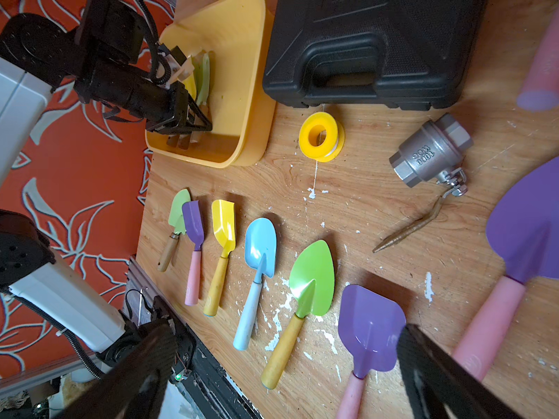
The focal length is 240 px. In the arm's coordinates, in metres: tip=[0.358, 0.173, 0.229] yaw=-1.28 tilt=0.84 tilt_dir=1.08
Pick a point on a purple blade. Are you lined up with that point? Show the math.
Purple blade: pixel (371, 320)
Going straight down, the gripper lands at: (406, 269)
Error right in the picture ≈ -0.036 m
Error up in the picture ≈ -0.058 m
Picture right, in the arm's axes = (cos(yaw), sin(yaw)) = (cos(-1.28), sin(-1.28)) = (0.287, -0.958)
Picture up, in the arm's axes = (-sin(yaw), cos(yaw)) = (0.958, 0.287)
Move = error right * picture right + error up * picture up = -0.036 * (0.287, -0.958) + (-0.058) * (0.958, 0.287) = (-0.066, 0.018) m
Target = tip + move = (0.358, 0.173) + (-0.066, 0.018) = (0.292, 0.191) m
Distance to move = sqrt((-0.066)^2 + 0.018^2) = 0.068 m
Lined up (within 0.02 m)? 0.068 >= 0.02, so no
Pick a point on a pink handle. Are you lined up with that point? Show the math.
Pink handle: pixel (474, 354)
Going straight down, the gripper lands at: (406, 269)
Error right in the picture ≈ 0.057 m
Error up in the picture ≈ -0.057 m
Picture right, in the arm's axes = (cos(yaw), sin(yaw)) = (cos(-1.28), sin(-1.28)) = (0.287, -0.958)
Picture up, in the arm's axes = (-sin(yaw), cos(yaw)) = (0.958, 0.287)
Move = error right * picture right + error up * picture up = 0.057 * (0.287, -0.958) + (-0.057) * (0.958, 0.287) = (-0.038, -0.071) m
Target = tip + move = (0.358, 0.173) + (-0.038, -0.071) = (0.320, 0.102) m
Distance to move = sqrt((-0.038)^2 + (-0.071)^2) = 0.081 m
Lined up (within 0.02 m)? 0.081 >= 0.02, so no
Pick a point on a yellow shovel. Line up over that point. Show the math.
Yellow shovel: pixel (222, 207)
Going straight down, the gripper lands at: (406, 269)
Error right in the picture ≈ -0.305 m
Error up in the picture ≈ 0.076 m
Picture right, in the arm's axes = (cos(yaw), sin(yaw)) = (cos(-1.28), sin(-1.28)) = (0.287, -0.958)
Picture up, in the arm's axes = (-sin(yaw), cos(yaw)) = (0.958, 0.287)
Move = error right * picture right + error up * picture up = -0.305 * (0.287, -0.958) + 0.076 * (0.958, 0.287) = (-0.015, 0.314) m
Target = tip + move = (0.358, 0.173) + (-0.015, 0.314) = (0.343, 0.487) m
Distance to move = sqrt((-0.015)^2 + 0.314^2) = 0.314 m
Lined up before moving (within 0.02 m)? 0.314 >= 0.02, so no
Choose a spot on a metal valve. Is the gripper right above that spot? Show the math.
Metal valve: pixel (427, 157)
Going straight down, the gripper lands at: (406, 269)
Error right in the picture ≈ 0.031 m
Error up in the picture ≈ 0.103 m
Picture right, in the arm's axes = (cos(yaw), sin(yaw)) = (cos(-1.28), sin(-1.28)) = (0.287, -0.958)
Picture up, in the arm's axes = (-sin(yaw), cos(yaw)) = (0.958, 0.287)
Move = error right * picture right + error up * picture up = 0.031 * (0.287, -0.958) + 0.103 * (0.958, 0.287) = (0.108, 0.000) m
Target = tip + move = (0.358, 0.173) + (0.108, 0.000) = (0.466, 0.173) m
Distance to move = sqrt(0.108^2 + 0.000^2) = 0.108 m
Lined up (within 0.02 m)? 0.108 >= 0.02, so no
